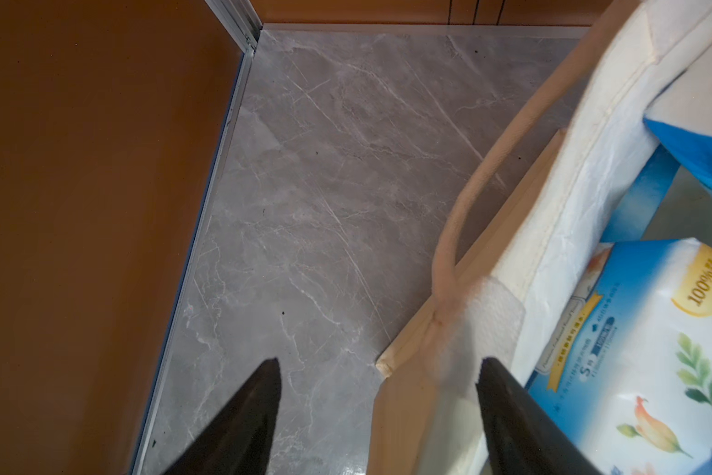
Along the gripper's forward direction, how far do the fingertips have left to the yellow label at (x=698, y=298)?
Roughly 0.039 m
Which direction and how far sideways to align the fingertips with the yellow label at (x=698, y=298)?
Right: 0.137 m
